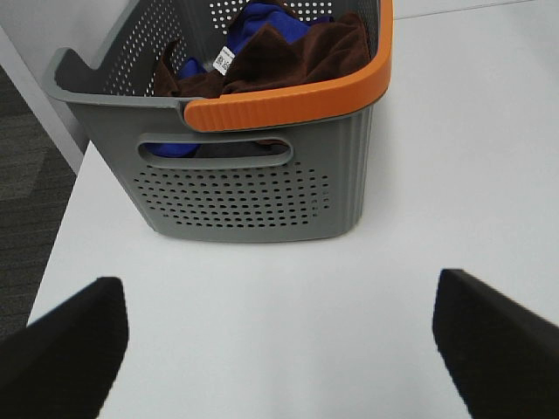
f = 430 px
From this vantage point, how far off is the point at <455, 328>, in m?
The point at <455, 328> sits about 0.109 m away.
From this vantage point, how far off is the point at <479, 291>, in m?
The point at <479, 291> sits about 0.103 m away.
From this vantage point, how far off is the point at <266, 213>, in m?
The point at <266, 213> sits about 0.390 m away.
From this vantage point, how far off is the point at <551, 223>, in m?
The point at <551, 223> sits about 0.414 m away.
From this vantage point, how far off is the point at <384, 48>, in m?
The point at <384, 48> sits about 0.299 m away.
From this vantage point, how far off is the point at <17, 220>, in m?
The point at <17, 220> sits about 1.354 m away.
